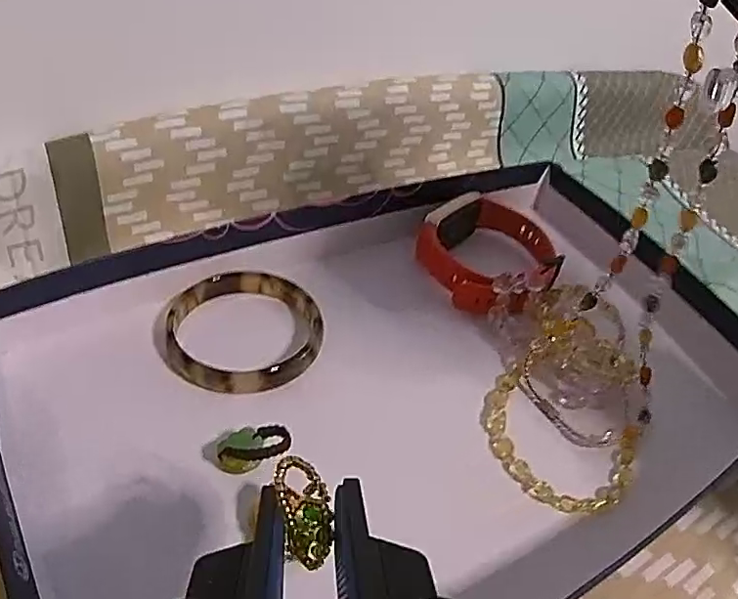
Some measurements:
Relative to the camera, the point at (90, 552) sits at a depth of 0.155 metres.
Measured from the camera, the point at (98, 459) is 0.180 metres away.
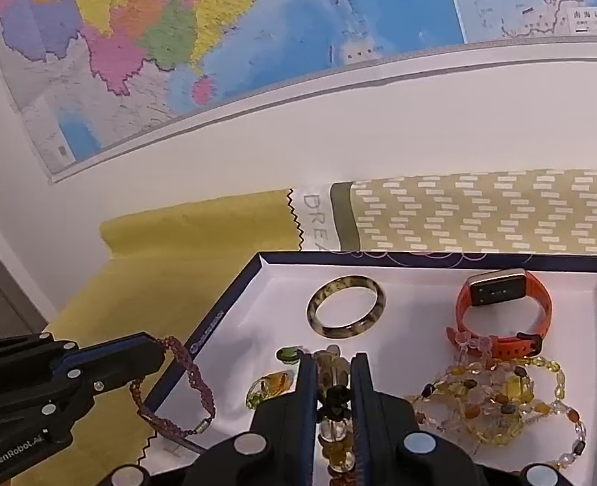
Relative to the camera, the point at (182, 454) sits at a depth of 0.249 metres.
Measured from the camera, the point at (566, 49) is 0.229 metres away.
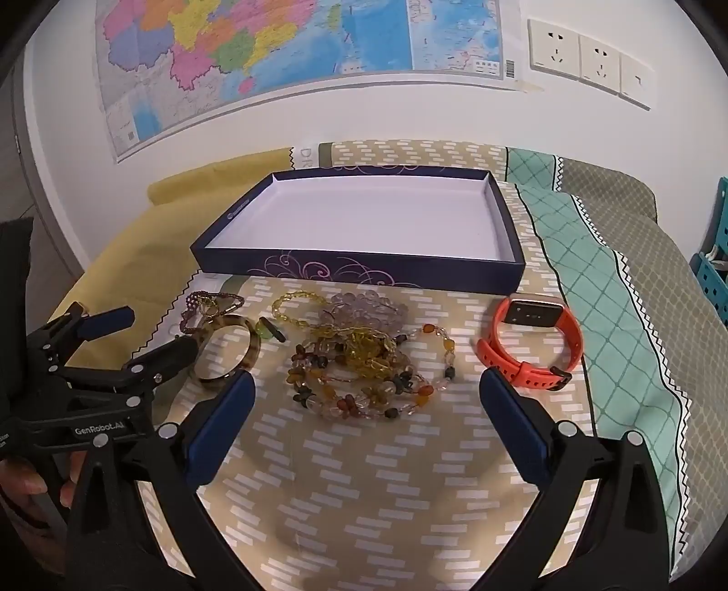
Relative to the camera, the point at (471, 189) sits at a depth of 0.311 metres.
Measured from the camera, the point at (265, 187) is 0.352 metres away.
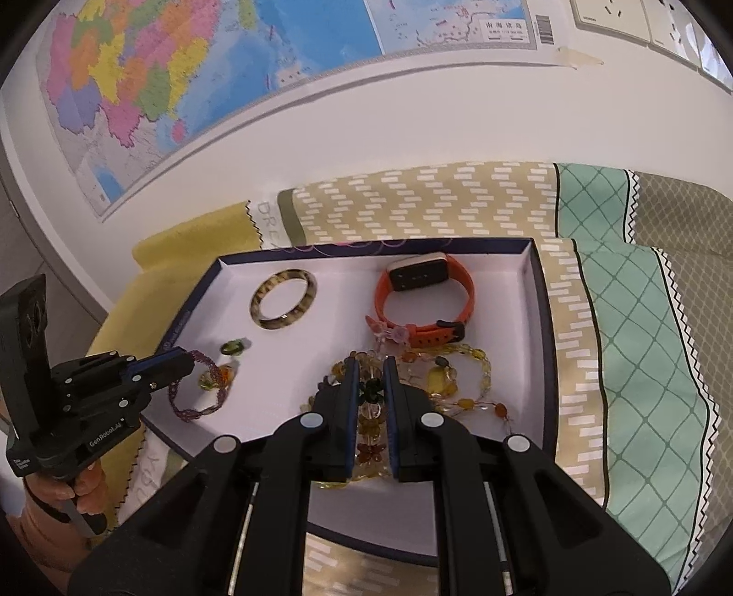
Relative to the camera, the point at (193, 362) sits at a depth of 0.179 metres.
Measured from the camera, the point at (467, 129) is 0.211 metres away.
